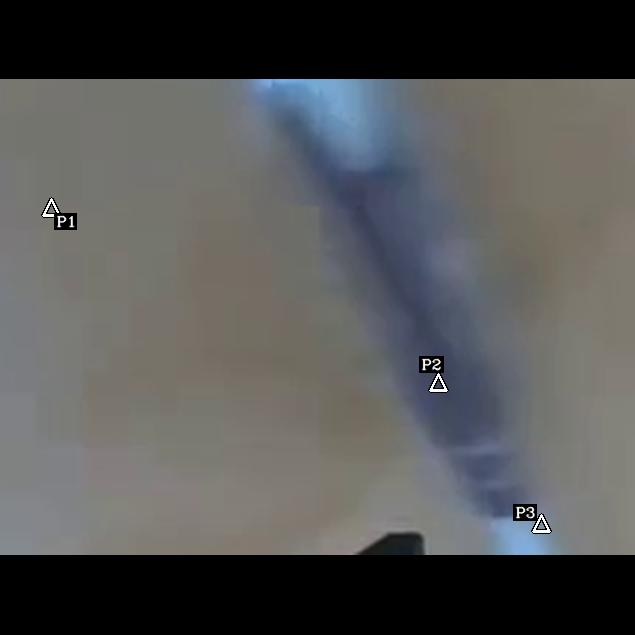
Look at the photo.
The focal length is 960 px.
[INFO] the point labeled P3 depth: 146 mm
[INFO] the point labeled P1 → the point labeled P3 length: 82 mm
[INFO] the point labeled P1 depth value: 134 mm
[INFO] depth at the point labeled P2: 139 mm
